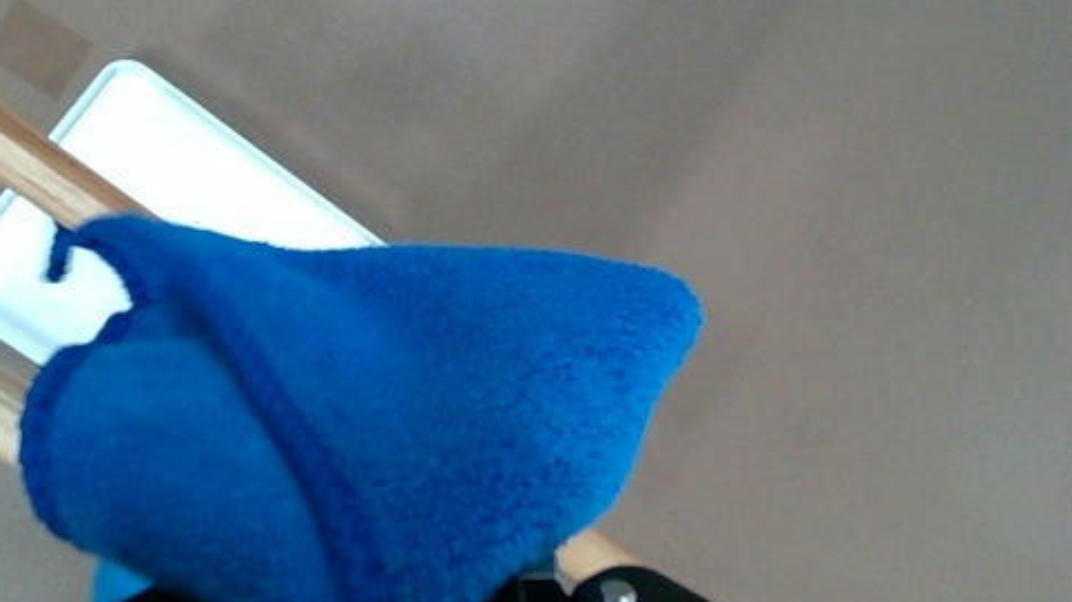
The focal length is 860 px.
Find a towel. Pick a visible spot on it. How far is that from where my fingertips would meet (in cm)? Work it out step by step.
Where the fingertips would meet: pixel (435, 501), depth: about 16.4 cm
Towel: pixel (333, 443), depth: about 9.5 cm
Forward = object depth - fingertip depth = 9.5 - 16.4 = -6.9 cm
Right of the fingertips: about -0.7 cm
Down from the fingertips: about -3.3 cm
Total distance = sqrt(forward^2 + right^2 + down^2) = sqrt((-6.9)^2 + (-0.7)^2 + (-3.3)^2) = 7.7 cm
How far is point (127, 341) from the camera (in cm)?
10.9
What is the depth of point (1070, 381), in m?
0.384
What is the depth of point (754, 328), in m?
0.354
